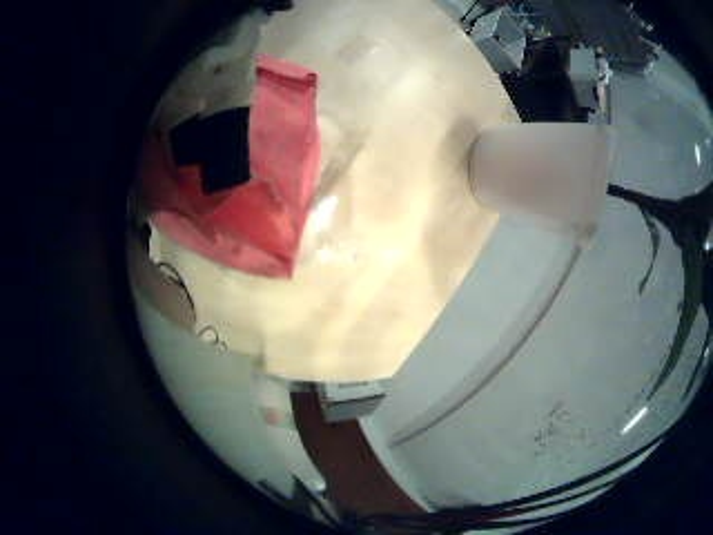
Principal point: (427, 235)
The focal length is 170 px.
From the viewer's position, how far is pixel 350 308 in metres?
0.252

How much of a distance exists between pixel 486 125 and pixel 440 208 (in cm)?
18.0

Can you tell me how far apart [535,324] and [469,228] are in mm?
587

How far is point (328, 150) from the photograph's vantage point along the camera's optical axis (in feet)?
0.523

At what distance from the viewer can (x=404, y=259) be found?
27.6 cm

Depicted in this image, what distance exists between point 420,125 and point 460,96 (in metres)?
0.093

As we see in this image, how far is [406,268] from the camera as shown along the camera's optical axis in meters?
0.285

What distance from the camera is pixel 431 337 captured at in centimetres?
86.4

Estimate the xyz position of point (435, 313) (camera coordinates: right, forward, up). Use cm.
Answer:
(1.8, 38.7, -19.0)

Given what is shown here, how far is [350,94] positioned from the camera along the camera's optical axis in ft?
0.474

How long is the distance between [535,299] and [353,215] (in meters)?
0.750

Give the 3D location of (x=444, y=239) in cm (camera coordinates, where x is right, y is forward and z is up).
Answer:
(3.1, 30.8, -0.7)

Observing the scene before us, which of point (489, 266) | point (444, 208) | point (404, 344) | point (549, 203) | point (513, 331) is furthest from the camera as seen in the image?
point (489, 266)

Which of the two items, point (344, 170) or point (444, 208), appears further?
point (444, 208)

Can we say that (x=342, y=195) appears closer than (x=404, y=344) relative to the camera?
Yes

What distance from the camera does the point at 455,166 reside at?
0.854ft

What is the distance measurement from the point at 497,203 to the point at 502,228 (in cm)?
60.2

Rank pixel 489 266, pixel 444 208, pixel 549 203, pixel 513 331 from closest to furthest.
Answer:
1. pixel 549 203
2. pixel 444 208
3. pixel 513 331
4. pixel 489 266

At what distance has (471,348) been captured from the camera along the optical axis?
0.706 metres

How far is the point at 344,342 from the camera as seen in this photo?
269 millimetres

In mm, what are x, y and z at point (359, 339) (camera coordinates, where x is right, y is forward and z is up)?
(-137, 288, -210)

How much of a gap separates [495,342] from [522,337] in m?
0.125

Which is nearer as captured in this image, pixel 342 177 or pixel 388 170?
pixel 342 177
